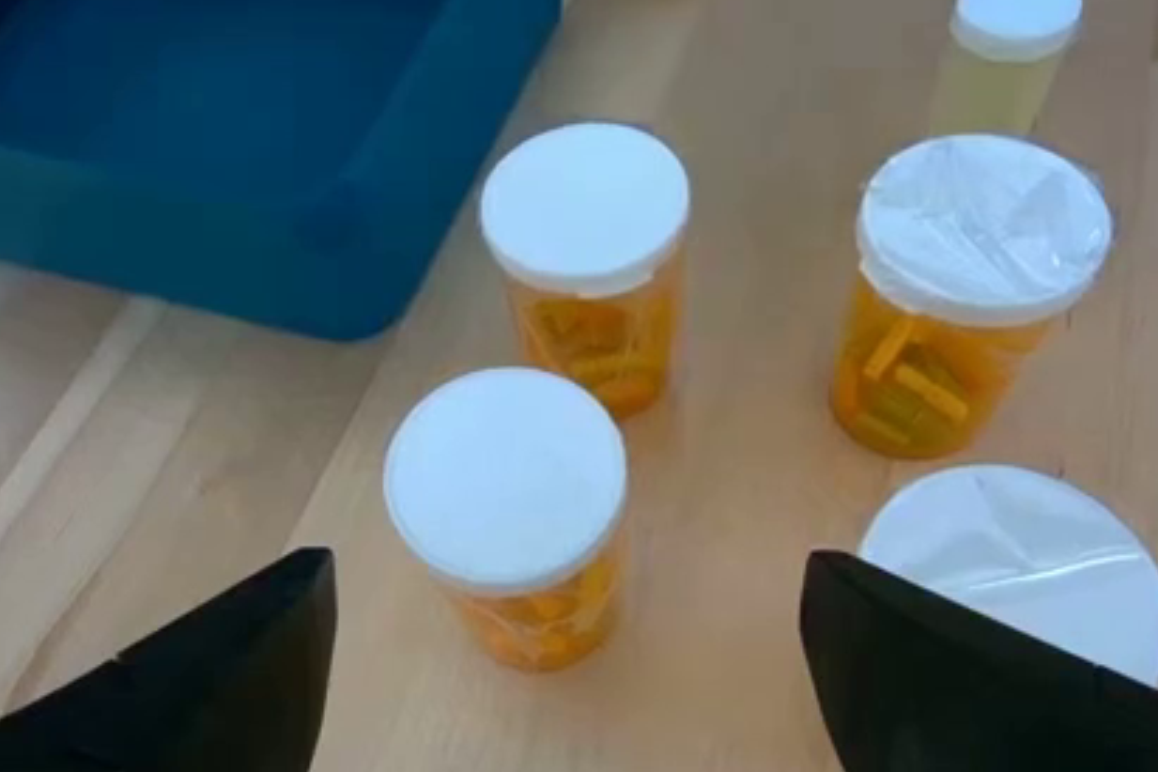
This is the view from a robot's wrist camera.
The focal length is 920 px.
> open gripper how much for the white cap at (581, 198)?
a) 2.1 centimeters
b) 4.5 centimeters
b
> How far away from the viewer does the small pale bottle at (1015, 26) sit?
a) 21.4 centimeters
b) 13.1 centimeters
a
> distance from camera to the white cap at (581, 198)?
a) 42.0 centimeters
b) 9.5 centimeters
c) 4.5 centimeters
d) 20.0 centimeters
d
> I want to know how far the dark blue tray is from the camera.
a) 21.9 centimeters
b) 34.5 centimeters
b
